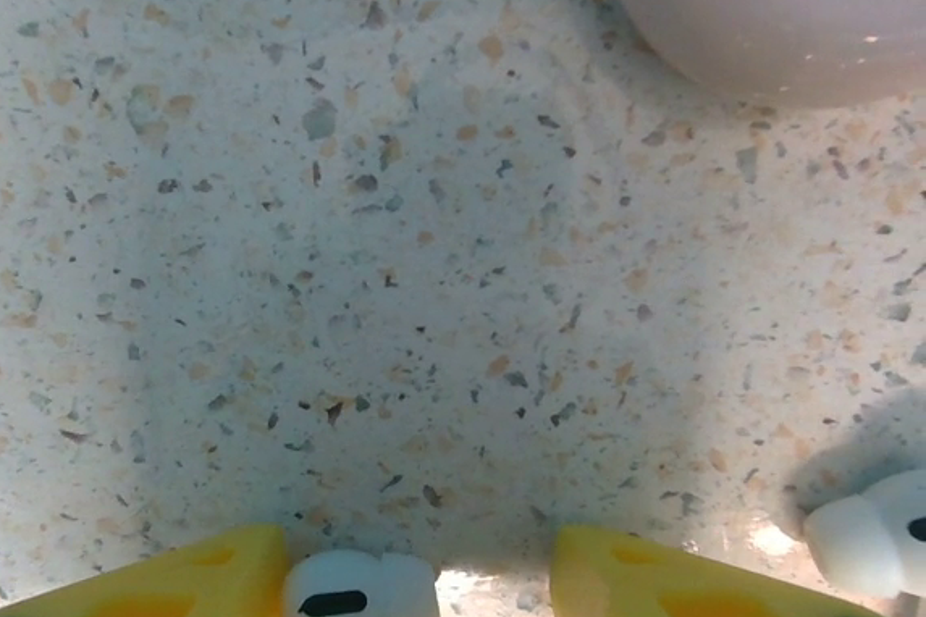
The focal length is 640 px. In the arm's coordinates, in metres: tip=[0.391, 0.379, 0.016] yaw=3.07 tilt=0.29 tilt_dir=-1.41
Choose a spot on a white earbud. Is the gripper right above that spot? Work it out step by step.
White earbud: at (357, 604)
Spot straight below the gripper: (420, 556)
Offset right in the image ≈ -0.007 m
Offset up in the image ≈ -0.001 m
Image right, in the arm's axes = (cos(yaw), sin(yaw)) = (cos(3.07), sin(3.07)) = (-0.997, 0.072)
Image up, in the arm's axes = (-sin(yaw), cos(yaw)) = (-0.072, -0.997)
Move = offset right · image right + offset up · image up = -0.007 · (-0.997, 0.072) + (-0.001) · (-0.072, -0.997) = (0.007, 0.000) m
Target = tip + move = (0.391, 0.379) + (0.007, 0.000) = (0.398, 0.379) m
Distance to move = √(0.007² + 0.000²) = 0.007 m
Lined up (within 0.02 m)? 0.007 < 0.02, so yes
